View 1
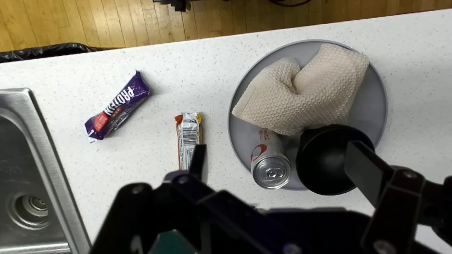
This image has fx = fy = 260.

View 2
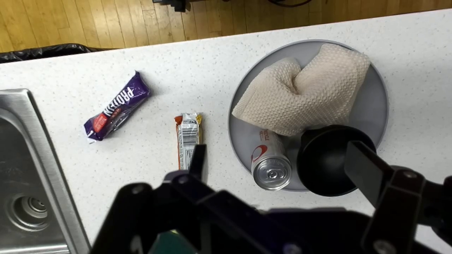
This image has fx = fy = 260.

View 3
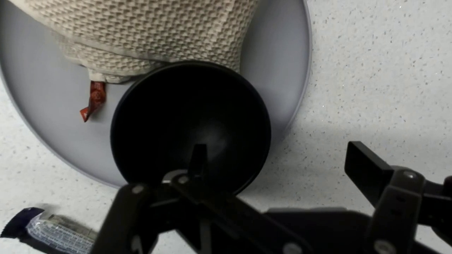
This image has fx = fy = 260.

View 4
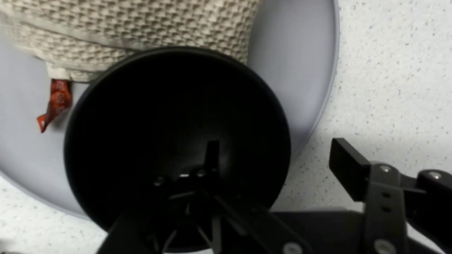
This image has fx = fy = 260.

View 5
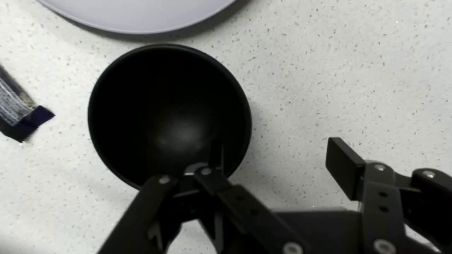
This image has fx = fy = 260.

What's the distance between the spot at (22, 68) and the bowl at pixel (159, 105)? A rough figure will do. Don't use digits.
one hundred thirty-four millimetres
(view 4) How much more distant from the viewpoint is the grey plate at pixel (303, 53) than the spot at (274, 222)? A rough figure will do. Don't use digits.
one hundred eighteen millimetres
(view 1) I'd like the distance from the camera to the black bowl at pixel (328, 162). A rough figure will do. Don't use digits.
four hundred fifty-three millimetres
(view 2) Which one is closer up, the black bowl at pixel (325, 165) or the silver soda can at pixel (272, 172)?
the silver soda can
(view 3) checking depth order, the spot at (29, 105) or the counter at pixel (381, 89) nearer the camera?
the spot at (29, 105)
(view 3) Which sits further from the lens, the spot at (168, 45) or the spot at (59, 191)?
the spot at (59, 191)
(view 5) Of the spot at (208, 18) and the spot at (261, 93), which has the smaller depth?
the spot at (208, 18)
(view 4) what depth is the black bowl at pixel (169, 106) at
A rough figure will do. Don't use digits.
one hundred seventy millimetres
